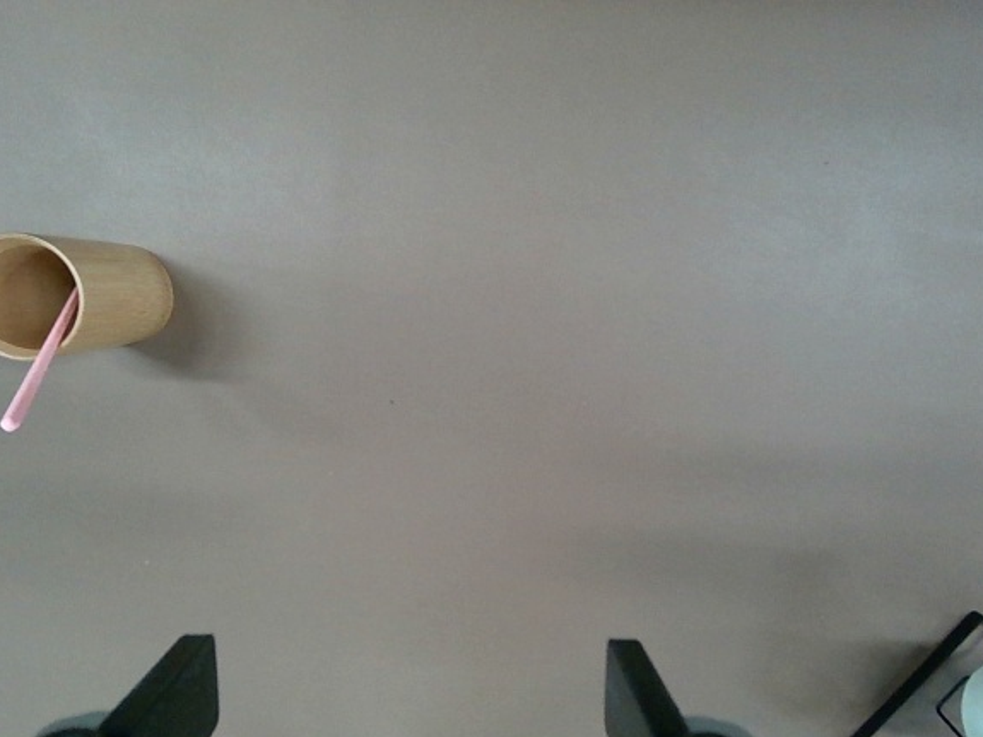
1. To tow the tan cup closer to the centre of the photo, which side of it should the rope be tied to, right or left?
right
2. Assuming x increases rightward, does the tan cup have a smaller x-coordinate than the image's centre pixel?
yes
